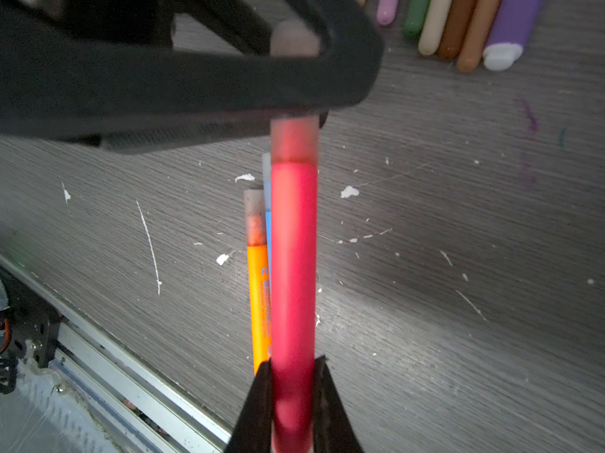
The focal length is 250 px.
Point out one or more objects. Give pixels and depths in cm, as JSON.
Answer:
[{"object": "red pen", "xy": [294, 255], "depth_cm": 7.6}]

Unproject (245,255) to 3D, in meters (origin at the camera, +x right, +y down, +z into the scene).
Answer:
(-0.043, 0.020, 0.186)

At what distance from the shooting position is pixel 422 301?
5.92 inches

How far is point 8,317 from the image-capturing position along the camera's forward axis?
0.268m

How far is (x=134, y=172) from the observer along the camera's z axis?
21.6cm

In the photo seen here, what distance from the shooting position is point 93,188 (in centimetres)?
23.4

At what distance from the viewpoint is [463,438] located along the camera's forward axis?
0.148m

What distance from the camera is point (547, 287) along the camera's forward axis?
13.3 centimetres

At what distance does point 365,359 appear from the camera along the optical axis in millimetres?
162

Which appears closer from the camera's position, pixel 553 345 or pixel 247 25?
pixel 247 25

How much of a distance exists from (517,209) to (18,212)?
1.491ft

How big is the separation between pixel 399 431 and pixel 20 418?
42.7 cm

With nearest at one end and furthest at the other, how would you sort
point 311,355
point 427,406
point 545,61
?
point 311,355, point 545,61, point 427,406

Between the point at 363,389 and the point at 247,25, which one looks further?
the point at 363,389

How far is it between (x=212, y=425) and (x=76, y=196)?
23.6 cm

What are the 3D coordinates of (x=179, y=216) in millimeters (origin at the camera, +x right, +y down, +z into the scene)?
(-100, -8, 203)

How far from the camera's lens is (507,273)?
5.41 inches

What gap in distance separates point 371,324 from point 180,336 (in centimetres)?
15.7
